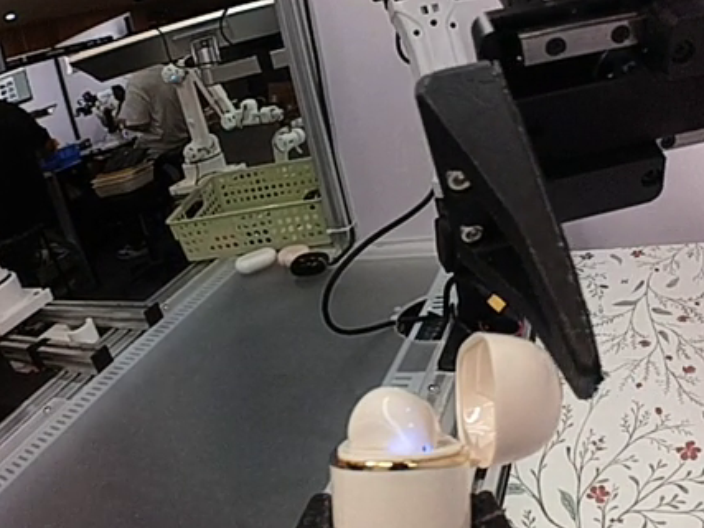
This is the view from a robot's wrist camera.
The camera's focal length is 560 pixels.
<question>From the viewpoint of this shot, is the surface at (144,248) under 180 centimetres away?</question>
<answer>No</answer>
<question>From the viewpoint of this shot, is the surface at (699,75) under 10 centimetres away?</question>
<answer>No</answer>
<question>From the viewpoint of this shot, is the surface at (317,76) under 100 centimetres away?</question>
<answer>Yes</answer>
